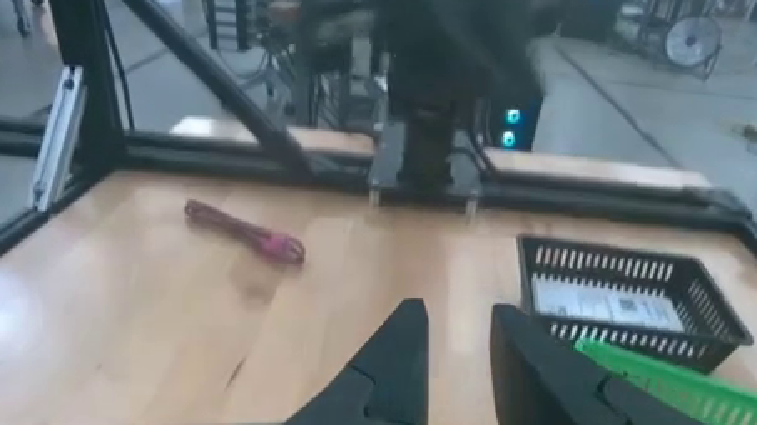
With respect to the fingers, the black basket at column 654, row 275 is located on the right.
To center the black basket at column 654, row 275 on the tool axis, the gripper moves 18 centimetres to the right and 12 centimetres down.
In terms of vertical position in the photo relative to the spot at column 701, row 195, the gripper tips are further down.
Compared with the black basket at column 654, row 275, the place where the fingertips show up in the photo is lower.
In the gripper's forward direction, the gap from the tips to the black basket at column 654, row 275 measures 32 centimetres.
